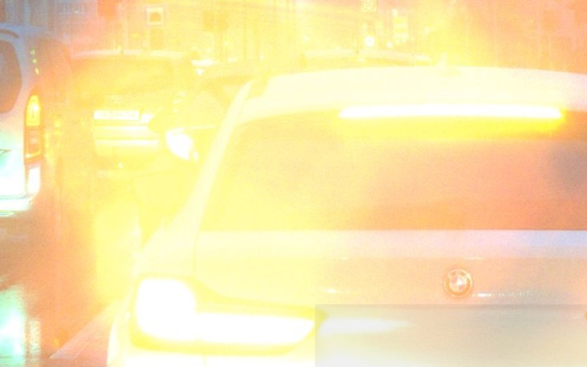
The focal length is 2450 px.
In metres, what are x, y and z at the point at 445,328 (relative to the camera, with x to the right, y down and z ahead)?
(0.37, 0.35, 5.91)

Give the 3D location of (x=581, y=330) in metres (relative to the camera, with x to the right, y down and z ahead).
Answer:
(0.70, 0.35, 5.90)

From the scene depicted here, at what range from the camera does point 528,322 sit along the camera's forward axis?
5.88 meters

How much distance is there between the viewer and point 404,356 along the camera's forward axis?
5.92m

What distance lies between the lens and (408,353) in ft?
19.4

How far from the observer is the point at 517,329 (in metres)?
5.91

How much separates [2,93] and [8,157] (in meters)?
0.49

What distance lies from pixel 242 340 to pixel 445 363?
1.61 ft

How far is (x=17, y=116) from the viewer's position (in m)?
18.6

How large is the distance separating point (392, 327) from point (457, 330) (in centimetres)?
16

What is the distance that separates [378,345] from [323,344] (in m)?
0.14

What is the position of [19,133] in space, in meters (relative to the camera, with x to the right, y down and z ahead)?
(-2.08, -0.38, 18.70)

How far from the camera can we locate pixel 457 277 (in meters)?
5.89

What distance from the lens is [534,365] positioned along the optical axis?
5891mm

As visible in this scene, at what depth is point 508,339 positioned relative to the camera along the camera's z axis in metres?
5.92

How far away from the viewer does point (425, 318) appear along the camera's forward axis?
588cm
